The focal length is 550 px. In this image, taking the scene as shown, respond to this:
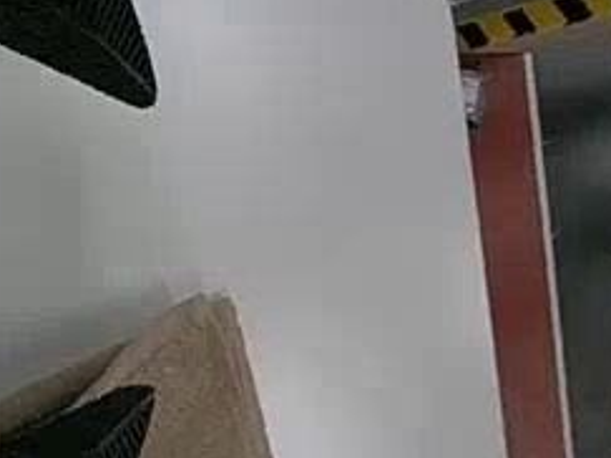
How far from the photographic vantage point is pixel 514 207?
9.484 ft

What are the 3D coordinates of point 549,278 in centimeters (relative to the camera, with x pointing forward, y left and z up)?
(329.3, -155.2, -31.1)

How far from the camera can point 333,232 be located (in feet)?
1.356

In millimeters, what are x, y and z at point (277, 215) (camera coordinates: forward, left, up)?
(373, 17, 9)

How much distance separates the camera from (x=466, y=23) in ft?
6.595

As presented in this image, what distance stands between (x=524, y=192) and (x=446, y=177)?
8.930ft

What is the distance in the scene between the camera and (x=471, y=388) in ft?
1.874

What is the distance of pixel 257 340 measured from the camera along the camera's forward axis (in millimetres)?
359

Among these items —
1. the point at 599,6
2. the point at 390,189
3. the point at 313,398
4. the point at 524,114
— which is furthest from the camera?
the point at 524,114

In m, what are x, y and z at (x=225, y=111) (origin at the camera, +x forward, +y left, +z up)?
(0.345, 0.048, 0.072)

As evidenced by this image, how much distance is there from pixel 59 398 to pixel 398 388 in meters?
0.289

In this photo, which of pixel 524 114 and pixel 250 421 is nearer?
pixel 250 421

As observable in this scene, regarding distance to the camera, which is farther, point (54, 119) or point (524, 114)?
point (524, 114)

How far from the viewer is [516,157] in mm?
2924

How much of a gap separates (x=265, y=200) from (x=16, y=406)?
0.180 metres

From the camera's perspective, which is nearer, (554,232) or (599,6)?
(599,6)

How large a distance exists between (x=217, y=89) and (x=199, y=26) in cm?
3.7

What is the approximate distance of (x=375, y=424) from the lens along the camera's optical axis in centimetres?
44.7

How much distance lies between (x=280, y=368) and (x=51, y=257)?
6.52 inches

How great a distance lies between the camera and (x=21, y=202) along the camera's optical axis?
0.263 metres

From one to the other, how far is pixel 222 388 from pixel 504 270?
273.0 centimetres

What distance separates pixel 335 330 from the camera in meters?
0.413

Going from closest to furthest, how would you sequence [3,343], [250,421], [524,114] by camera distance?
1. [3,343]
2. [250,421]
3. [524,114]
